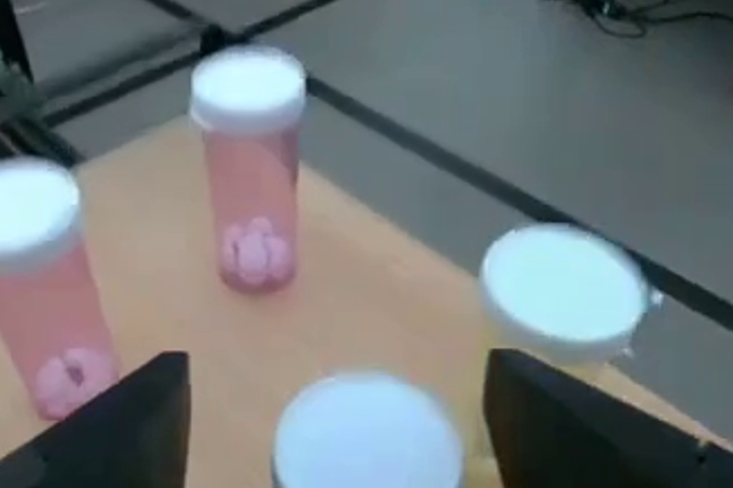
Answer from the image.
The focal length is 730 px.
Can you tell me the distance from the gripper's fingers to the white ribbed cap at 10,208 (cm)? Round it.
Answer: 7 cm
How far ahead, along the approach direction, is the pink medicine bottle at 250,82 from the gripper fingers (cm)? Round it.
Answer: 7 cm
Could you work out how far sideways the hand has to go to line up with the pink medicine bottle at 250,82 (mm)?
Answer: left 14 mm
